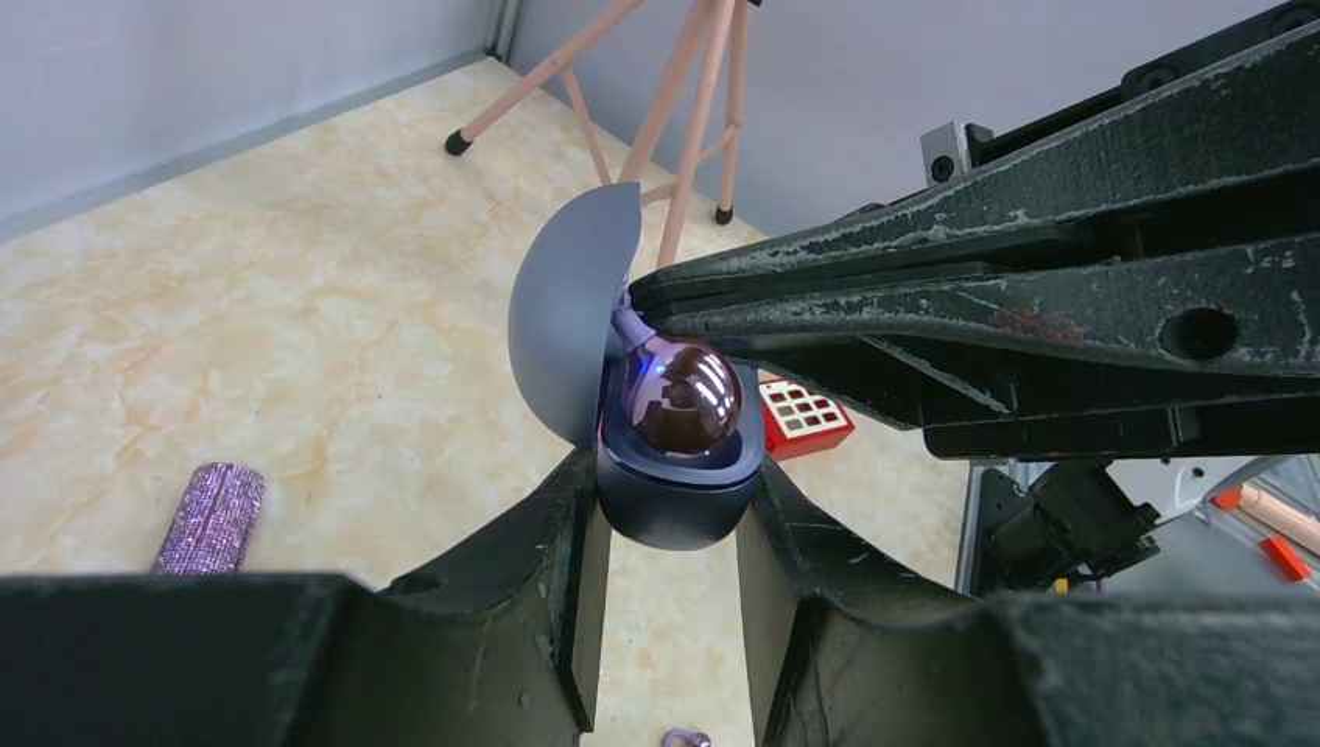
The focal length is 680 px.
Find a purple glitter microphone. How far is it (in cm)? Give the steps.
Location: (210, 519)
Edges: (178, 510), (248, 540)
Size in pixels = sqrt((248 - 178)^2 + (540 - 510)^2) = 76 px
Actual size: about 3.7 cm
Depth = focal length * actual size / size in pixels = 680 * 3.7 / 76 = 33.1 cm
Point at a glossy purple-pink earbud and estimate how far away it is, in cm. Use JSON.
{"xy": [681, 397], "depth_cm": 9.8}
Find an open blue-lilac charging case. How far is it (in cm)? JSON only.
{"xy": [679, 486], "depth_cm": 10.2}
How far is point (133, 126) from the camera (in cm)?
50.3
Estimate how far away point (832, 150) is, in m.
0.770
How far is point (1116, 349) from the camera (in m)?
0.094
